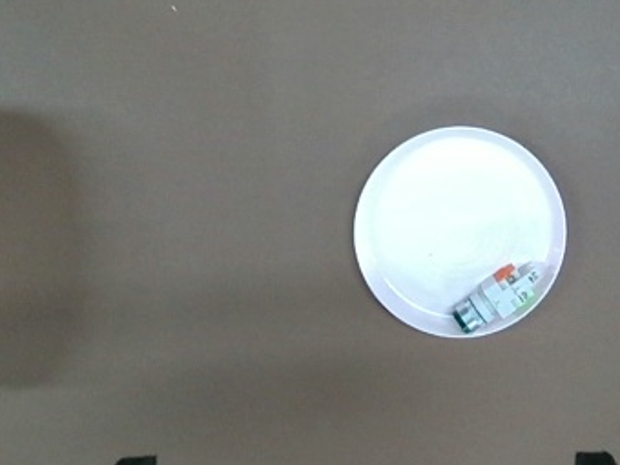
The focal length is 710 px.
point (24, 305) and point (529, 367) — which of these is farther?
point (24, 305)

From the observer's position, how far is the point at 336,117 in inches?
24.76

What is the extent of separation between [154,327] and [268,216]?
0.149 meters

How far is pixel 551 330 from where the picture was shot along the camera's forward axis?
0.615 m

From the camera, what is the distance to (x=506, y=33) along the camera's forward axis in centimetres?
59.6

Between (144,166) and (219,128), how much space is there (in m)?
0.077

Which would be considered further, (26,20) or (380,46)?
(26,20)

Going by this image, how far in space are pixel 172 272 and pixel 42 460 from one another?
0.722ft

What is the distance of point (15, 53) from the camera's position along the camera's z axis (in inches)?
26.48

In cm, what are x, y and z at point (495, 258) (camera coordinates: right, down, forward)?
(16.5, 2.3, 61.4)

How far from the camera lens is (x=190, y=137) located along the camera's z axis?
0.653 m

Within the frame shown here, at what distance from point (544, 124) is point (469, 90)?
0.073 m

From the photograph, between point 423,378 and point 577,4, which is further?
point 423,378

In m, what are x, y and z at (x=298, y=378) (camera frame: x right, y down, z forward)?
(-0.009, 0.133, 0.659)

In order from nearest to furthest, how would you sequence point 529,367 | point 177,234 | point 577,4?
1. point 577,4
2. point 529,367
3. point 177,234

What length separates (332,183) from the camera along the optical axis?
2.085 ft

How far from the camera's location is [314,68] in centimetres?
62.8

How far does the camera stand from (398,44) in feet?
2.011

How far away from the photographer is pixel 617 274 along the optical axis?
60.0 centimetres

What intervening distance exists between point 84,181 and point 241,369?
0.222 metres

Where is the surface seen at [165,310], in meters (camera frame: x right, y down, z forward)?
(-0.130, 0.071, 0.673)

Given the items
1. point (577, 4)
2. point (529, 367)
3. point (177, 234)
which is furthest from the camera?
point (177, 234)

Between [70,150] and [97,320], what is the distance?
15.7 centimetres
